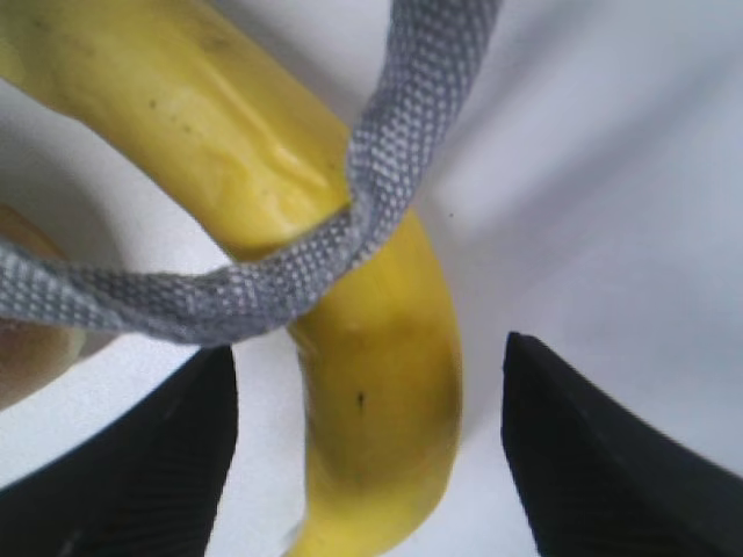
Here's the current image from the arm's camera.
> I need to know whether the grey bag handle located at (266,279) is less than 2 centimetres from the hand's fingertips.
No
